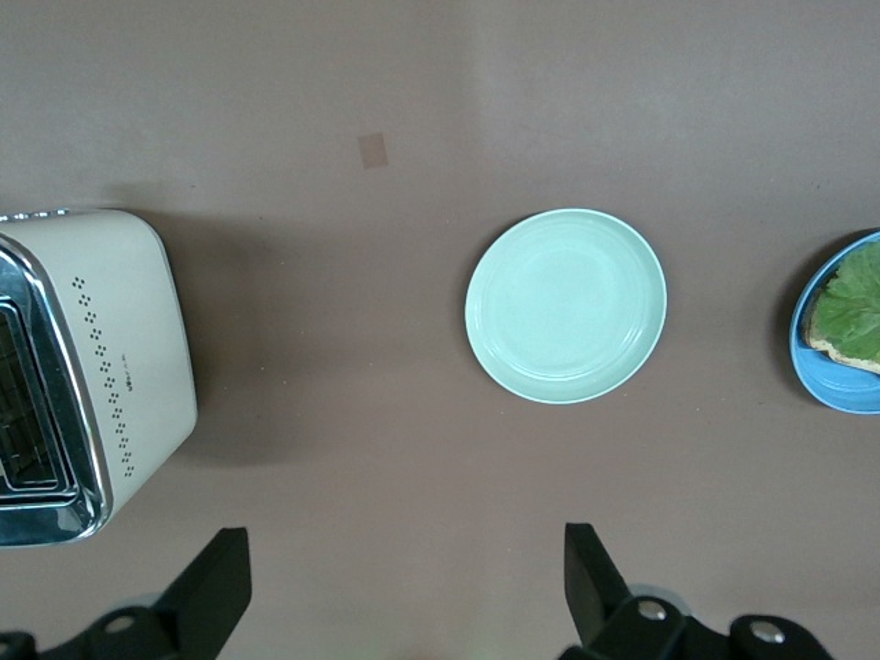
Q: The toaster gets reached by a sideways scan starting at the image centre if the scan goes which way, right or left?
A: left
Q: To slide the toaster to the horizontal centre of the photo, which way should it move, left or right?
A: right
